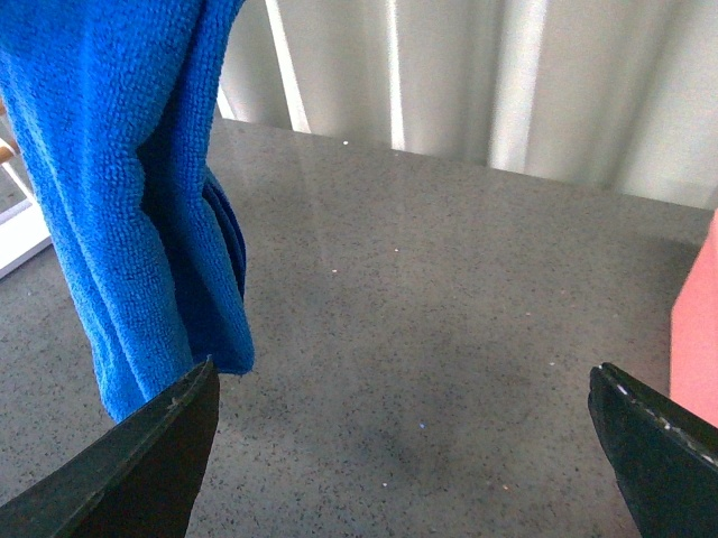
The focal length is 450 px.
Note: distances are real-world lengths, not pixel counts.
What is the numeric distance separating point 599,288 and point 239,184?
47.1 centimetres

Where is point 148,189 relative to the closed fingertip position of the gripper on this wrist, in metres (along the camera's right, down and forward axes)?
(-0.072, -0.048, 0.035)

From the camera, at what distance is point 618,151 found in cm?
47.4

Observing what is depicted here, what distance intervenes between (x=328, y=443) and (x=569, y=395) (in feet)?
0.61

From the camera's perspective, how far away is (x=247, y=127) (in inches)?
30.36

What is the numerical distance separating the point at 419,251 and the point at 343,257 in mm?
81

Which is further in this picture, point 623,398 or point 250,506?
point 250,506

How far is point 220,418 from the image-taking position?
0.36 metres

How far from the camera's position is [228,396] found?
37.9 cm

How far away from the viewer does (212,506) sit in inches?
12.45

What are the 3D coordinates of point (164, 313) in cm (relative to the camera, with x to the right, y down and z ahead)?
(-6.3, 1.3, 14.5)

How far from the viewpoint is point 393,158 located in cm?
62.1

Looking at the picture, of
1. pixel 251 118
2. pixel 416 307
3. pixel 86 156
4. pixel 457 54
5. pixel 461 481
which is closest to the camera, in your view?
pixel 86 156

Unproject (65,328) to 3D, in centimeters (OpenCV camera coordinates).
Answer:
(-30.9, 5.7, 46.5)

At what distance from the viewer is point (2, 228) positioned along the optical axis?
595mm

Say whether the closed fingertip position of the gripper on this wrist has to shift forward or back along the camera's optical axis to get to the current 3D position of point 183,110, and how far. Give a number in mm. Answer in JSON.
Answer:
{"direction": "forward", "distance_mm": 25}

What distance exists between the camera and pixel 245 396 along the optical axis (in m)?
0.38

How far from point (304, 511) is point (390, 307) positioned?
18.8cm

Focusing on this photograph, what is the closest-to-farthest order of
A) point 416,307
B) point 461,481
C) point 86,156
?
point 86,156, point 461,481, point 416,307

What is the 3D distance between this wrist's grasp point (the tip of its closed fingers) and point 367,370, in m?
0.28

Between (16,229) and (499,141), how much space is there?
0.64 meters

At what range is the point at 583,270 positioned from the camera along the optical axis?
16.59 inches

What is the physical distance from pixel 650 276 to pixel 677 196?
0.14m

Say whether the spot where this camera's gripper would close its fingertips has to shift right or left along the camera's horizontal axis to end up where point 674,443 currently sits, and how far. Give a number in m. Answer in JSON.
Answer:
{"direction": "right", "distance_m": 0.045}

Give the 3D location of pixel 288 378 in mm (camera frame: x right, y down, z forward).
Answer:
(-60, 89, 382)

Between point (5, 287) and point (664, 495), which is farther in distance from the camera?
point (5, 287)
